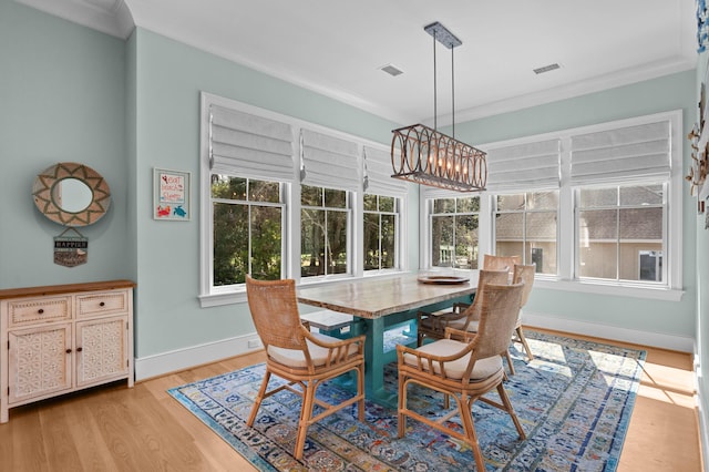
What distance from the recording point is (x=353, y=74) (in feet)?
14.3

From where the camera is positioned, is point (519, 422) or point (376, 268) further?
point (376, 268)

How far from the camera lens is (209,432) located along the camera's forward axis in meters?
2.35

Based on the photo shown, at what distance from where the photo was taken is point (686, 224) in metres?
3.95

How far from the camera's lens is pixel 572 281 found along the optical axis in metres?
4.68

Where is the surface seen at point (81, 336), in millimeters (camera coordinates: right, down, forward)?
(-2092, 768, 2805)

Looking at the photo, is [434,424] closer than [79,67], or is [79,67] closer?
[434,424]

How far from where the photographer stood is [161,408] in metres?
2.68

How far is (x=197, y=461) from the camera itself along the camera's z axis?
2061mm

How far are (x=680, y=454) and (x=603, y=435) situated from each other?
376mm

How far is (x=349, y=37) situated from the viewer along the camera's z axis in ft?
11.5

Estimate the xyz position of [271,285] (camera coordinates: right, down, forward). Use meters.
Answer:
(-0.47, 0.28, 2.09)

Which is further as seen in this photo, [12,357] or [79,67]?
[79,67]

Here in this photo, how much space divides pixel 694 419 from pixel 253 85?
15.5 ft

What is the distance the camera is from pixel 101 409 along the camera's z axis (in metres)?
2.67

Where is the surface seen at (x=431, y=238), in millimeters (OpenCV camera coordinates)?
(1326, 48, 6305)

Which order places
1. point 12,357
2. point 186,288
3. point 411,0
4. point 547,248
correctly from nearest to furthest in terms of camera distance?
point 12,357
point 411,0
point 186,288
point 547,248

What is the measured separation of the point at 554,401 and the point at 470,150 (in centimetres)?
245

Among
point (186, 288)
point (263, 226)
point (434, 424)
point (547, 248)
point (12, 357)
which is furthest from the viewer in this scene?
point (547, 248)

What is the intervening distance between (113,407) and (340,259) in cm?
301

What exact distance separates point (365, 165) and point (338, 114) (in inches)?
31.3

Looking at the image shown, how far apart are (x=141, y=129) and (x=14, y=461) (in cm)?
249

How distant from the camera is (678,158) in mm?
3990
